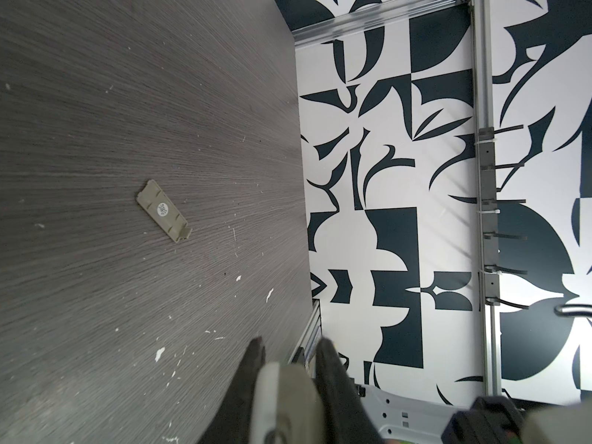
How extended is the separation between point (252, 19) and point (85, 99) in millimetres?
355

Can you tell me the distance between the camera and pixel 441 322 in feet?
2.273

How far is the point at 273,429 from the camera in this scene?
6.6 centimetres

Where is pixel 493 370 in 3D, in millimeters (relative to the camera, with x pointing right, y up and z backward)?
(489, -345, -648)

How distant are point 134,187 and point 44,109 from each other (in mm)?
68

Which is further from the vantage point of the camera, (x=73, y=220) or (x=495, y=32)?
(x=495, y=32)

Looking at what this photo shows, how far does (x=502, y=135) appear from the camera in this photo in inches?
23.76

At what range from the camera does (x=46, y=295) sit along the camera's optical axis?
141 mm

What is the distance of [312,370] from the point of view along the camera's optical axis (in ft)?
1.976

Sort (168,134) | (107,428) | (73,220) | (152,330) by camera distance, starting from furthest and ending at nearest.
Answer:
(168,134), (152,330), (107,428), (73,220)

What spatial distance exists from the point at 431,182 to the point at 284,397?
0.701 m

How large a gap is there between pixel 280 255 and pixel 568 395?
76.8 cm

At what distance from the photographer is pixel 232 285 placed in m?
0.328

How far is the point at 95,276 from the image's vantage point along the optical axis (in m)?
0.166

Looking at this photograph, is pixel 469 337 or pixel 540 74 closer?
pixel 540 74

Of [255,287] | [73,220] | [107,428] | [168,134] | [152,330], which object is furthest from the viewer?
[255,287]

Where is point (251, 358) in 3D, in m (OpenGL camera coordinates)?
(-0.014, -0.041, -0.081)

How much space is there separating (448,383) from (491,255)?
35.5 cm

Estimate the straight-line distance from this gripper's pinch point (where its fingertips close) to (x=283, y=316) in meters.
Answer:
0.423

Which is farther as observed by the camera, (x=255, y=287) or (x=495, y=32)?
(x=495, y=32)

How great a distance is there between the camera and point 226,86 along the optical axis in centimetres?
32.7

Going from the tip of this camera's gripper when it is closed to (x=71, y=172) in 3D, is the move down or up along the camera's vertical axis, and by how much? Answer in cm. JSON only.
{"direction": "up", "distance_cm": 7.7}

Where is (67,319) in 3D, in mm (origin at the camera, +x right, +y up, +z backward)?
(-140, -55, -150)

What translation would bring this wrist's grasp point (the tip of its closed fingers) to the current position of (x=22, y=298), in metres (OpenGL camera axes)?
(-0.143, 0.009, -0.035)

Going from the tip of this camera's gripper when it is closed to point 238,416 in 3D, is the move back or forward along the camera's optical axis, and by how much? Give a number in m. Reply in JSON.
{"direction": "back", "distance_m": 0.035}

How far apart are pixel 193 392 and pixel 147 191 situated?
0.191 metres

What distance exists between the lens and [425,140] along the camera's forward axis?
2.132 ft
